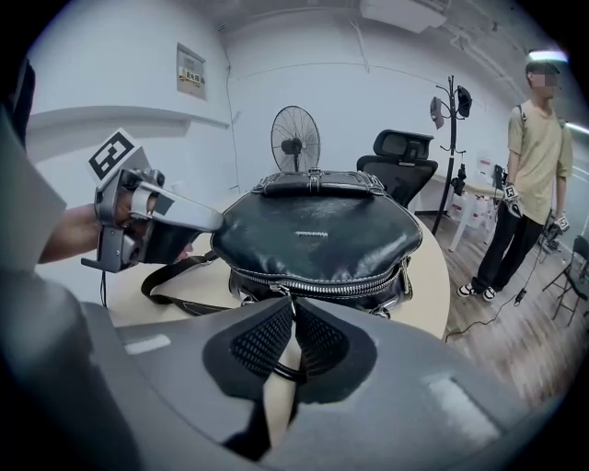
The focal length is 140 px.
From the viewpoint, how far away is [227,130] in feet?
4.46

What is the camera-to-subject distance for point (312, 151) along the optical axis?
1305 millimetres

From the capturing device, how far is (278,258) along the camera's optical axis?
13.9 cm

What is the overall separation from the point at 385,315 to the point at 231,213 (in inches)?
8.79

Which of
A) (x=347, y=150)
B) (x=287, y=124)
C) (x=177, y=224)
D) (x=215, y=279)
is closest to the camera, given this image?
(x=177, y=224)

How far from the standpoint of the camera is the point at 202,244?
0.34 metres

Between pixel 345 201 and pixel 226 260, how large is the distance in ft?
0.61

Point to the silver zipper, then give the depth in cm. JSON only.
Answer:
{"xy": [317, 289], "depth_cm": 11.4}

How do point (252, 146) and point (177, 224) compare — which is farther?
point (252, 146)

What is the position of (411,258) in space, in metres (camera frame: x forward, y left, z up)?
(0.207, -0.213, -0.048)

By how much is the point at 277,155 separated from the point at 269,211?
145.3 centimetres

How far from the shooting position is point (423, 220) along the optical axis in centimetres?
173.2

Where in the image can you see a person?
(534, 157)

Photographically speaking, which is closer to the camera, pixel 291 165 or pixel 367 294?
pixel 367 294

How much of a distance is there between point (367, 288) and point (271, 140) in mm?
1633

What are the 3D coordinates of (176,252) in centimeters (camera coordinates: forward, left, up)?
(13.4, 13.9, -2.3)

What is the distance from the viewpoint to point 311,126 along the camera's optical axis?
3.814ft

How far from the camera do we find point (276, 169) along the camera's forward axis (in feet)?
5.16

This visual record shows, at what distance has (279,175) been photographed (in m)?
0.29
